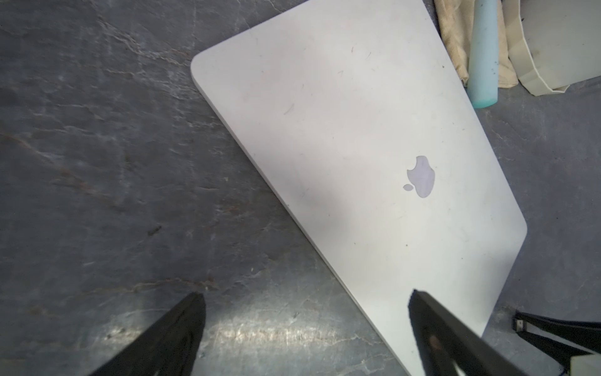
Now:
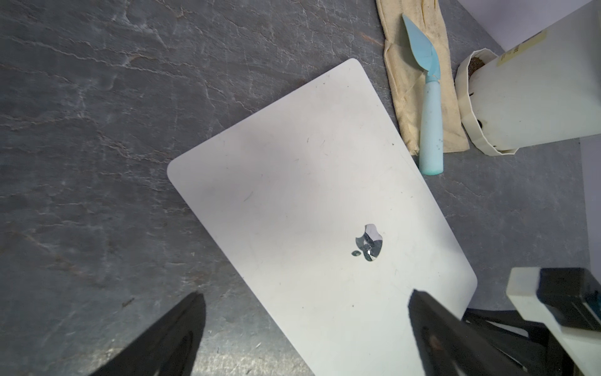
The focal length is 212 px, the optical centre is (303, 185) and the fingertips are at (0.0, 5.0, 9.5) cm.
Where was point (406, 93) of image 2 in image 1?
[454, 10]
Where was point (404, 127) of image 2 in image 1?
[452, 50]
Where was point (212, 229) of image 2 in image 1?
[247, 146]
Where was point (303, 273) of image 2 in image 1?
[353, 205]
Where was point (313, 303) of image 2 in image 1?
[365, 240]
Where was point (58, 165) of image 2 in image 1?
[51, 54]
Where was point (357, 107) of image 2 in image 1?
[405, 17]
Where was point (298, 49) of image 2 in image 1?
out of view
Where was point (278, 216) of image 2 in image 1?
[322, 138]
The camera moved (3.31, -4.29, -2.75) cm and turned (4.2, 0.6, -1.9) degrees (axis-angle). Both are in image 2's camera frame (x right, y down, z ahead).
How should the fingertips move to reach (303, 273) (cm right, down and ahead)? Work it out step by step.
Same point in image 1: (353, 205)
Lens distortion: small, but non-square pixels can throw off triangulation
Depth by eye ≈ 17.7 cm
Right of the camera ≈ 0.0 cm
Down from the camera ≈ 6.9 cm
From the fingertips = (right, down, depth) − fingertips = (0.0, 6.9, 17.7) − (0.0, 5.0, 9.5) = (0.0, 1.9, 8.2) cm
Between the fingers? no
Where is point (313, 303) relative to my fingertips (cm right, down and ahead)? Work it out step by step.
Same point in image 1: (365, 240)
Lens distortion: small
Without the rotation = (365, 240) rotated by (-4.2, -0.6, 1.9) degrees = (362, 259)
Parallax in x = 362 − 313 = 49 px
Pixels from centre = 362 − 303 = 59 px
Depth = (focal length × move right − pixels from centre × move ahead) / parallax = (212 × 3.31 − 59 × (-2.75)) / 49 = (701.72 − (-162.25)) / 49 = 863.97 / 49 = 17.6 cm
Right of the camera ≈ 0.9 cm
Down from the camera ≈ 9.2 cm
From the fingertips = (right, down, depth) − fingertips = (0.9, 9.2, 17.6) − (0.0, 5.0, 9.5) = (0.9, 4.2, 8.1) cm
Between the fingers? no
